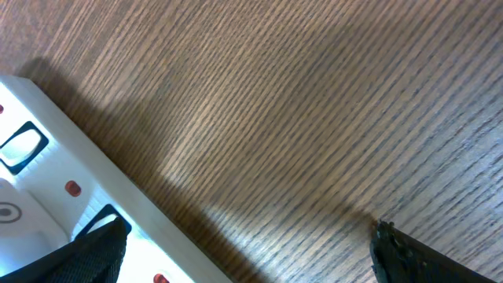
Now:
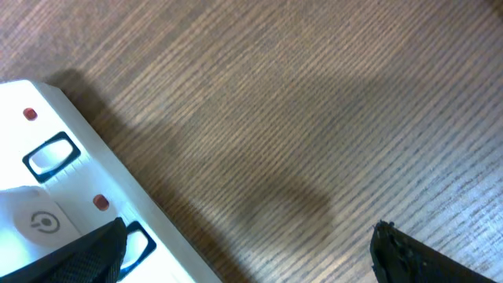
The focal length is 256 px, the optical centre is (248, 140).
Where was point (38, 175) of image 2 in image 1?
[10, 167]
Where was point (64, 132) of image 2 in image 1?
[30, 122]
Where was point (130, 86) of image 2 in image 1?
[94, 66]
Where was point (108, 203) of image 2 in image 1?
[80, 188]
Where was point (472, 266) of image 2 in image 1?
[496, 225]
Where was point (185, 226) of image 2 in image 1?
[167, 205]
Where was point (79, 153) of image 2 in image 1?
[48, 141]
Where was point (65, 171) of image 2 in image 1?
[36, 161]
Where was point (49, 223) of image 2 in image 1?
[8, 213]
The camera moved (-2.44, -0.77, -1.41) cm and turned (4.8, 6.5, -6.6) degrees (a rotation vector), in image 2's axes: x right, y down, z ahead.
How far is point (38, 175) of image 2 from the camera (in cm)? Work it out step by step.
Same point in image 1: (10, 167)
Lens distortion: small
With the camera's turn undone = (10, 167) rotated by (-4.8, -6.5, 6.6) degrees = (-56, 160)
Disparity in x = -56 - 38 = -94 px
Pixels from centre = -56 - 248 = -304 px
Depth = (focal length * move right - pixels from centre * move ahead) / disparity = (256 * (-2.44) - (-304) * (-1.41)) / (-94) = (-624.64 - 428.64) / (-94) = -1053.28 / (-94) = 11.2 cm
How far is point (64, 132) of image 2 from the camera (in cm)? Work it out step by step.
Same point in image 1: (30, 122)
Lens distortion: small
With the camera's turn undone = (30, 122) rotated by (-4.8, -6.5, 6.6) degrees = (-21, 113)
Disparity in x = -21 - 64 = -85 px
Pixels from centre = -21 - 248 = -269 px
Depth = (focal length * move right - pixels from centre * move ahead) / disparity = (256 * (-2.44) - (-269) * (-1.41)) / (-85) = (-624.64 - 379.29) / (-85) = -1003.93 / (-85) = 11.8 cm
